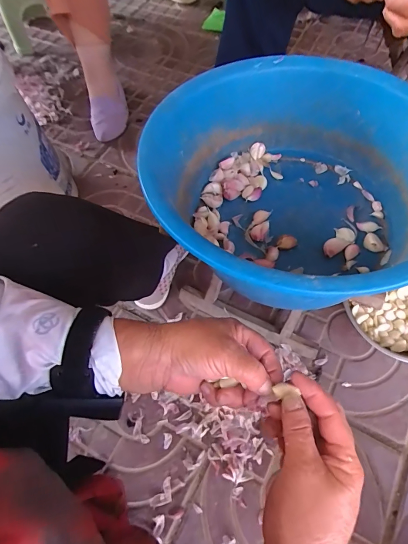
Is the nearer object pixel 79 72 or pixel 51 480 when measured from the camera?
pixel 51 480

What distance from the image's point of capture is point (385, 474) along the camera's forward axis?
57.8 centimetres

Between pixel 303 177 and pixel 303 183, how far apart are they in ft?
0.033

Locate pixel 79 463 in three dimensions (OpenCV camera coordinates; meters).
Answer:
(-0.121, 0.188, 0.360)

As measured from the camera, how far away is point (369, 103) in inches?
16.72

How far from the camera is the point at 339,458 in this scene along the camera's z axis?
238 millimetres

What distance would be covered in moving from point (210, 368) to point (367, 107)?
1.297ft

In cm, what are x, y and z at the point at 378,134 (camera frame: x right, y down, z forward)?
(23.5, -18.6, 43.1)

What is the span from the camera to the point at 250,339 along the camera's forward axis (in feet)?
0.976

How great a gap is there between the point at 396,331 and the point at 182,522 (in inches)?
19.95

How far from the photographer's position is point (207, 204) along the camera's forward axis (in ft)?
1.549

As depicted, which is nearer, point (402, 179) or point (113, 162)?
point (402, 179)

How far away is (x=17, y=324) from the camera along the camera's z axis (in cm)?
26.7

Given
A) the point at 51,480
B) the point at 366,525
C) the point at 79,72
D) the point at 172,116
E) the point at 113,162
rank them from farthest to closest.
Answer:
1. the point at 79,72
2. the point at 113,162
3. the point at 366,525
4. the point at 172,116
5. the point at 51,480

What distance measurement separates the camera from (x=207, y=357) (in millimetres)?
272

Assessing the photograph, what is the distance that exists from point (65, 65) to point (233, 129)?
820 mm

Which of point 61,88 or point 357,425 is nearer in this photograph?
point 357,425

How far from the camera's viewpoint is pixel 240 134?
483mm

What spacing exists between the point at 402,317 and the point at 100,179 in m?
0.782

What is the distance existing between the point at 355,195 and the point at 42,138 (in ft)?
1.985

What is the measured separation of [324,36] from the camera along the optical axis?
1.063 meters

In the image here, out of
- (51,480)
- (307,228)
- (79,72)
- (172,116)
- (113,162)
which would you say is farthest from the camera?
(79,72)

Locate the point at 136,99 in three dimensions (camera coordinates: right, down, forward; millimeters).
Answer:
(-185, -488, 960)
